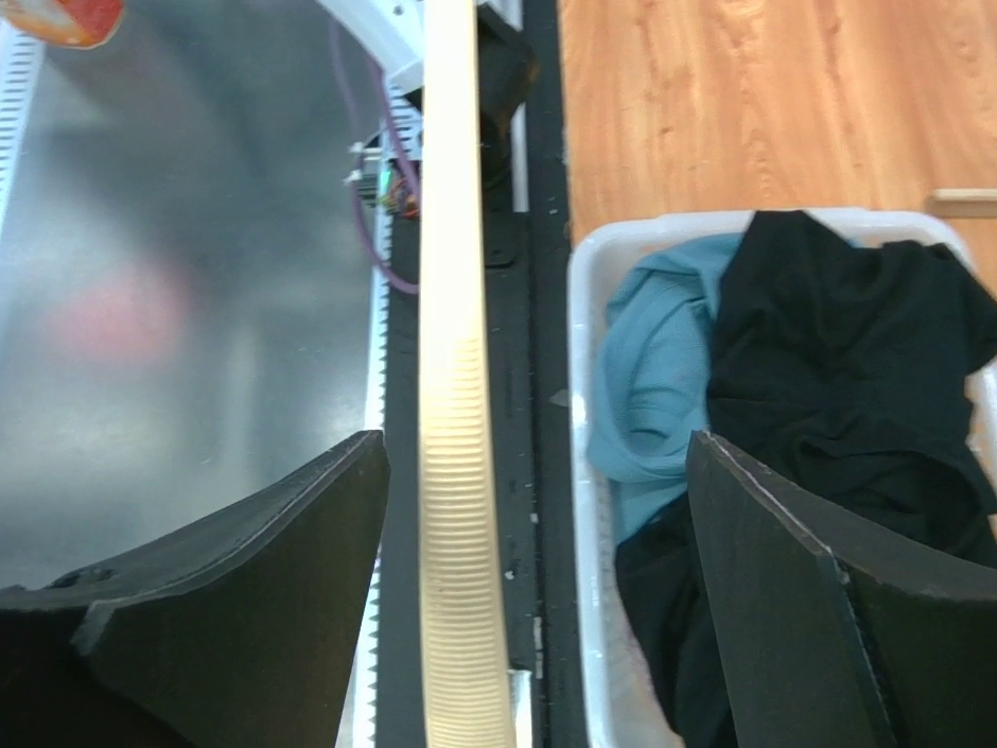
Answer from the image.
Please say distance from gripper finger tip until the ribbed bar at <452, 383>. Give it in centimetres. Leave out the unit.
=> 2.5
